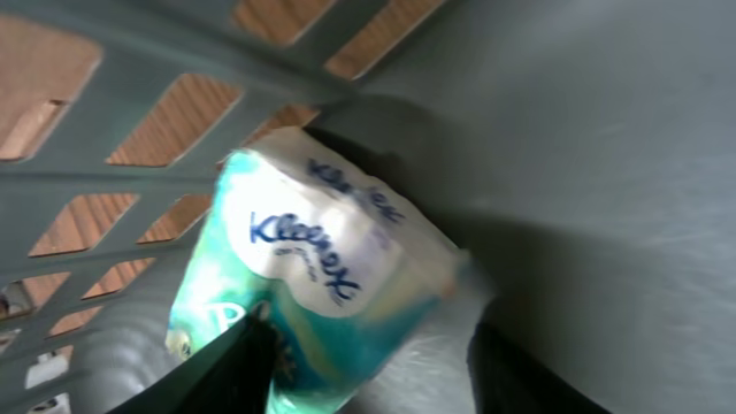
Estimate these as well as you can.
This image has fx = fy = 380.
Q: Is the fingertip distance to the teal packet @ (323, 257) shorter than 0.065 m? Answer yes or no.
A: yes
